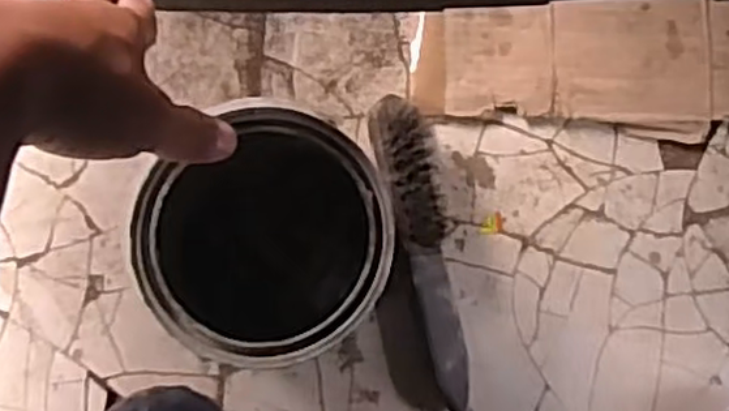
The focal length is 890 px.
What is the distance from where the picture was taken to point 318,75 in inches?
27.24

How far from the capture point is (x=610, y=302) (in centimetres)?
67.6

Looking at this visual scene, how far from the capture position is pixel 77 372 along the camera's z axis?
2.202ft

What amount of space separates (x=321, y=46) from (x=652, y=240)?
303mm

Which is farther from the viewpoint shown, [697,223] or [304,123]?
[697,223]

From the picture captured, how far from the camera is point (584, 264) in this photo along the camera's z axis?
26.78 inches

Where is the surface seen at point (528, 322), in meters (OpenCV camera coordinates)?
(0.125, 0.089, 0.672)

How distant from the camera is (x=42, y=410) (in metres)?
0.668

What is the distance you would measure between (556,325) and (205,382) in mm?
264

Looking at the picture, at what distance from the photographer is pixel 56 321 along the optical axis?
67.3 cm

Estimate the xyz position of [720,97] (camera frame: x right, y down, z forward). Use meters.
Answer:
(0.289, -0.088, 0.698)

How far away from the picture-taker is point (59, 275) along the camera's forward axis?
0.675 m

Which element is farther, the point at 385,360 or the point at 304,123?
the point at 385,360

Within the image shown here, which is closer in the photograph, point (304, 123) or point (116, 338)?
point (304, 123)

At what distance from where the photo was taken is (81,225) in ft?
2.238

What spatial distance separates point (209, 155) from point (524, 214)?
1.183 ft

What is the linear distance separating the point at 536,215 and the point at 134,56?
418mm

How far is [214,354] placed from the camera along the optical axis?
526mm

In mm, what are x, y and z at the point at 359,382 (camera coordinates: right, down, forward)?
(-3, 130, 665)

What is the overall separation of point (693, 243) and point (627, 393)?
12.9cm

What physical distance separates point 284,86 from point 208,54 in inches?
2.54
